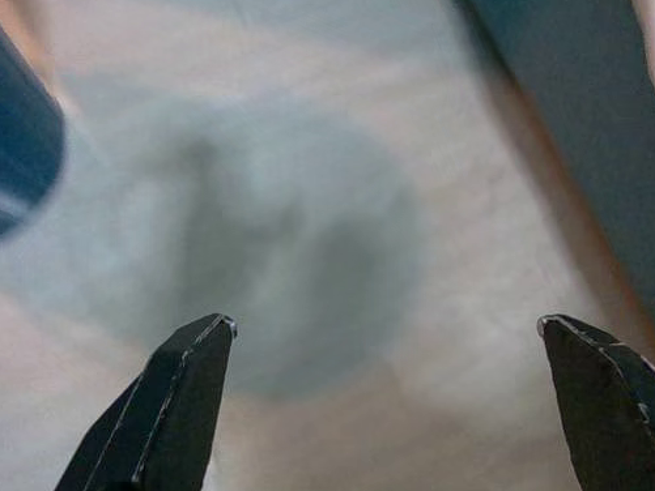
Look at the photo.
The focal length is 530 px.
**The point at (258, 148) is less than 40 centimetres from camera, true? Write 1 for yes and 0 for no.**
0

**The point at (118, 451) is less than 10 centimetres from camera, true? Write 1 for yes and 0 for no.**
1

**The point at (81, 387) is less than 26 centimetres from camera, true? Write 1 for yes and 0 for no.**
0

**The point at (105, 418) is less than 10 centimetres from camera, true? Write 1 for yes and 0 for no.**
1

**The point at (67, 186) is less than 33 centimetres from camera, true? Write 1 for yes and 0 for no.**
0

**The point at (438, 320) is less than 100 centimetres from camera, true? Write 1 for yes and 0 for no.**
1

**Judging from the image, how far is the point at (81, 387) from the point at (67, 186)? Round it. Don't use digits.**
twenty-two centimetres

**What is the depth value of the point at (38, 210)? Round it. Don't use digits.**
fifty-eight centimetres

